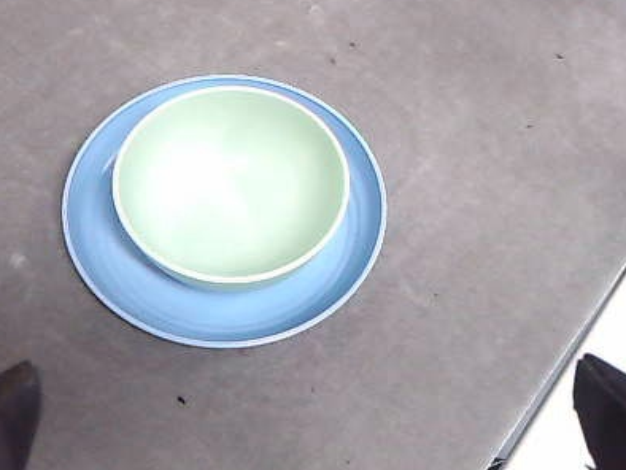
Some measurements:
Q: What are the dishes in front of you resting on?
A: They are resting on a flat, greyish surface that looks like a tabletop.
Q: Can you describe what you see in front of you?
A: I see a pale green bowl sitting on a blue plate, both with light rims. They are on a grey surface whose edge shows at the lower right. Dark gripper tips are visible in the lower corners.
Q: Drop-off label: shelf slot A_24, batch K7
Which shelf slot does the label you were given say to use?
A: The label says to use shelf slot A_24.
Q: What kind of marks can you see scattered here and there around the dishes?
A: There are a few small dark specks scattered around them.
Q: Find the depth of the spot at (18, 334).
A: 16.6 inches
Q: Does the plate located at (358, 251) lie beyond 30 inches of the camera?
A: no
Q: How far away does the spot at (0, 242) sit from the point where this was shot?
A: 17.7 inches
